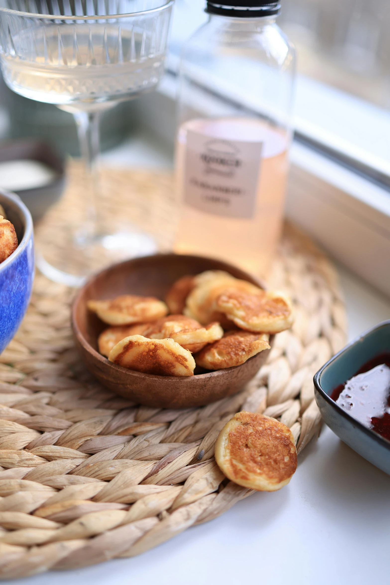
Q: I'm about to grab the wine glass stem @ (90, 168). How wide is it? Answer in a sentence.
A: A gripper closing on the wine glass stem @ (90, 168) needs an opening of about 0.3 in.
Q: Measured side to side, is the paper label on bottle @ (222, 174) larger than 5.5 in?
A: no
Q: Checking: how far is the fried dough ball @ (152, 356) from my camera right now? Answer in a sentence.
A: Judging by eye, the fried dough ball @ (152, 356) is 15.1 in from the camera.
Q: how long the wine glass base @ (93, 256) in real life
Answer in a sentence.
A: Measured end to end, the wine glass base @ (93, 256) is approximately 3.3 in.
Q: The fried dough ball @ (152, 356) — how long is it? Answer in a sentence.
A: The object referred to as the fried dough ball @ (152, 356) is roughly 1.7 in long.
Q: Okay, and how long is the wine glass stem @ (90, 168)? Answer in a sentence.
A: The length of the wine glass stem @ (90, 168) is about 3.5 in.
